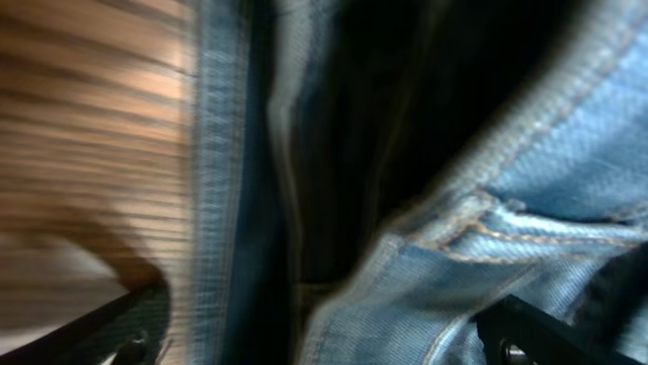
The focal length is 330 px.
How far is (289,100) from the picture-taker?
0.085m

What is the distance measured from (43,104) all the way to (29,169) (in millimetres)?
15

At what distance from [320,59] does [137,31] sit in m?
0.041

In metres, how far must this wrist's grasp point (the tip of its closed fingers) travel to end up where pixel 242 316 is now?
0.030

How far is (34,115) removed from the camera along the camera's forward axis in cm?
6.7

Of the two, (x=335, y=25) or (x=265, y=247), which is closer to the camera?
(x=335, y=25)

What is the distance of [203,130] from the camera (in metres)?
0.083

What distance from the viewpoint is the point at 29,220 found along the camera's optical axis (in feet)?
0.244

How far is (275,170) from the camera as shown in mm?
92

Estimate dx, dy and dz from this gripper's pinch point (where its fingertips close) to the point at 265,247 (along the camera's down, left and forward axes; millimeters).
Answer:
(-14, 17, 5)

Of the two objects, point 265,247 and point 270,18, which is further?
point 265,247

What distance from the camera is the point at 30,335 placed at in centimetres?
8.5

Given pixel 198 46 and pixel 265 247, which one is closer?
pixel 198 46

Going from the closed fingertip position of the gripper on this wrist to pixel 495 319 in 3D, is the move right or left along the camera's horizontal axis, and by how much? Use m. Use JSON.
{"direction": "right", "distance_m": 0.046}

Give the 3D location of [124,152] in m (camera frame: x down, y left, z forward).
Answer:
(-0.007, 0.048, 0.077)

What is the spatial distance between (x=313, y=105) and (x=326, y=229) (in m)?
0.036

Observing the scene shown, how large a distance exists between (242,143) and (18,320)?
0.072 meters

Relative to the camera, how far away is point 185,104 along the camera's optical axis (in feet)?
0.258

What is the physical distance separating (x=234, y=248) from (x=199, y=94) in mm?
45

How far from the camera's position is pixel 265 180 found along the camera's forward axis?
0.093 m

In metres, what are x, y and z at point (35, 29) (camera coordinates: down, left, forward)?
(-0.029, 0.055, 0.062)

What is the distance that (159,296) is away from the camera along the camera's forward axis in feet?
0.299

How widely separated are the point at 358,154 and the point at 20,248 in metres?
0.085

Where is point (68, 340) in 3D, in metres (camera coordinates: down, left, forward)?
(0.029, 0.048, 0.061)
